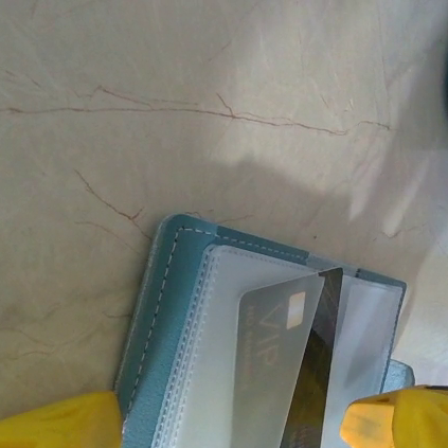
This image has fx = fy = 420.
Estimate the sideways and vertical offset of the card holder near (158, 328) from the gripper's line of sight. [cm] Left 2.2 centimetres, up 1.5 centimetres.
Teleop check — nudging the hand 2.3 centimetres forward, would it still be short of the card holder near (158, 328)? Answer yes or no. No.
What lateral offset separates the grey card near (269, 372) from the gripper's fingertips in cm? Right 0.4 centimetres.
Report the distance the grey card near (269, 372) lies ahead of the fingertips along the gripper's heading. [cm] 2.8 centimetres.
